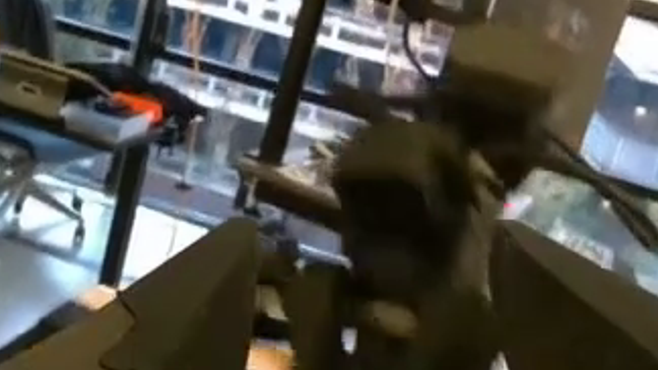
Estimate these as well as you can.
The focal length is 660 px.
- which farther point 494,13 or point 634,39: Point 634,39
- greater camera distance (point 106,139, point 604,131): Point 604,131
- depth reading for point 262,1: 3.50 meters
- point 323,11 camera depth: 1.19 meters
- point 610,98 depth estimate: 3.43 meters
